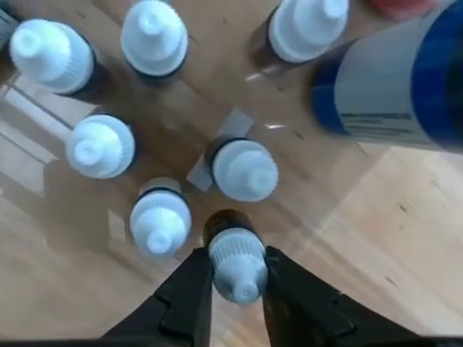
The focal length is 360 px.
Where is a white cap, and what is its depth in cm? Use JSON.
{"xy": [308, 20], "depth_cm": 9.0}
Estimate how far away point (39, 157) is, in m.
0.134
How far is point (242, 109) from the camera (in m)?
0.138
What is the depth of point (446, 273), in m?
0.162
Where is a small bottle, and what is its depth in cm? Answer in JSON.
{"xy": [100, 145], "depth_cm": 9.1}
